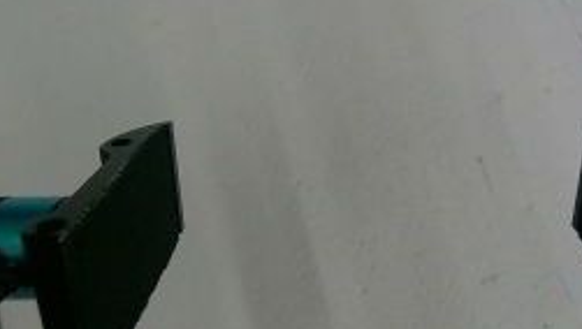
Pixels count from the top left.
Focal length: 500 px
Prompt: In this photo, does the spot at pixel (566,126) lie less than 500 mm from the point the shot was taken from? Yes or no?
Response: yes

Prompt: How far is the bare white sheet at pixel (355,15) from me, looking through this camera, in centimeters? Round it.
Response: It's about 19 cm away.

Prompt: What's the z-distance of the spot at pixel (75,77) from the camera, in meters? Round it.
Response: It's roughly 0.18 m from the lens.

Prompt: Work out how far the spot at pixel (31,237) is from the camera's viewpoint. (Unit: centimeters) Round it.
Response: It's about 6 cm away.

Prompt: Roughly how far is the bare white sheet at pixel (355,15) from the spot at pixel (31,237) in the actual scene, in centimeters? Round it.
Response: It comes to 16 cm.

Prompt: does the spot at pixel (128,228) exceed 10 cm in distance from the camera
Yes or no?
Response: no

